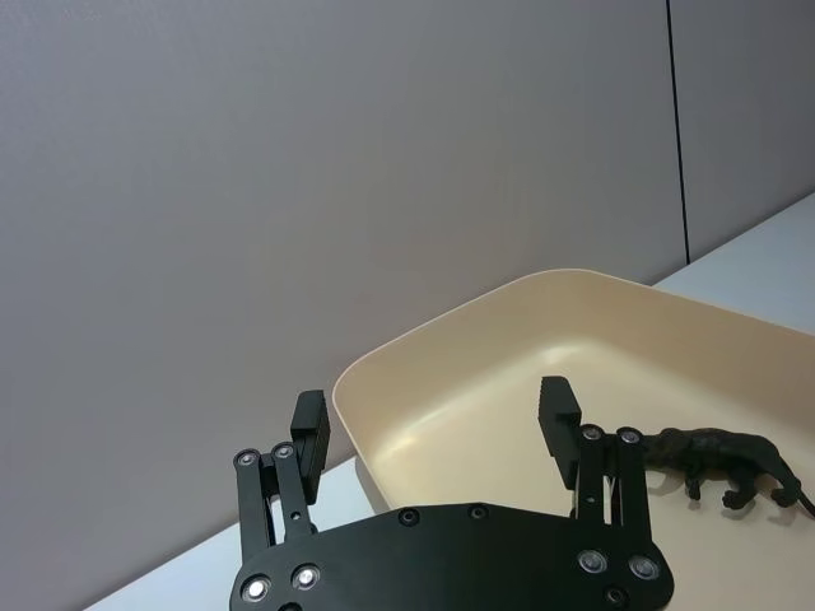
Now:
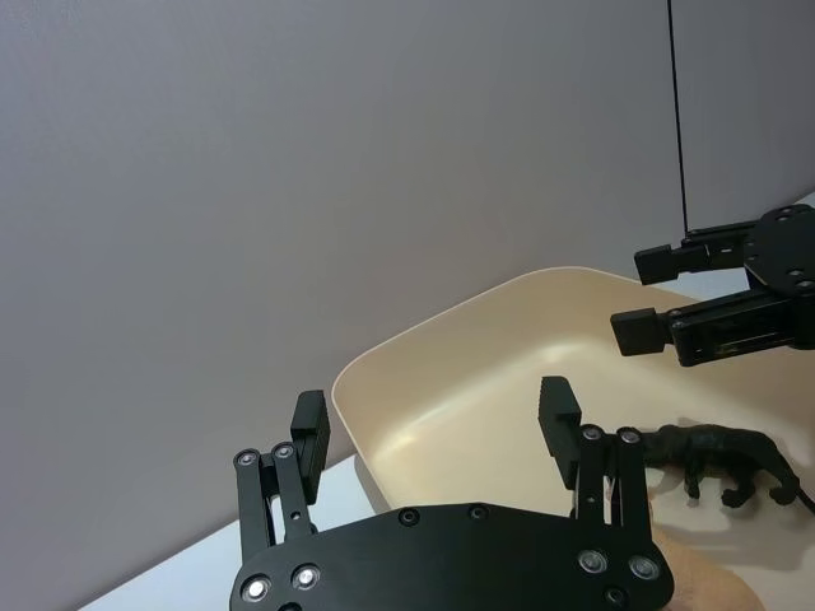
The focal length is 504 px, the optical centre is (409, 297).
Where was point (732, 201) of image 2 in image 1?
[735, 203]
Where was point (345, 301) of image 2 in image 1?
[347, 302]
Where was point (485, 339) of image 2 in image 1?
[487, 340]
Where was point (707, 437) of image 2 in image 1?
[709, 440]
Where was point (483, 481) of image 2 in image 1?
[484, 483]
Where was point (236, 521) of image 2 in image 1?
[236, 521]
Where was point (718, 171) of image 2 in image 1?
[721, 172]
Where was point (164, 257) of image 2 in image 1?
[167, 259]
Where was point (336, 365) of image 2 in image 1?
[338, 367]
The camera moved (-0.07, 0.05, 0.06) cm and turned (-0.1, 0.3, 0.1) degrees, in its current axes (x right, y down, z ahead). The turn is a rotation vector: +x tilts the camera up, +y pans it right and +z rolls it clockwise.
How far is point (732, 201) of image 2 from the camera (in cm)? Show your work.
In image 1: (735, 203)
Lens distortion: small
With the camera's turn undone = (735, 203) rotated by (0.1, -0.3, -0.1) degrees = (731, 202)
Disparity in x = 731 − 732 = -1 px, too small to triangulate
Depth ≈ 55.9 cm
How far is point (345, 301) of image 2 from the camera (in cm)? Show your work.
In image 1: (347, 302)
Lens distortion: small
With the camera's turn undone = (347, 302) rotated by (0.1, -0.3, -0.1) degrees = (344, 301)
Disparity in x = 344 − 345 = -1 px, too small to triangulate
Depth ≈ 38.4 cm
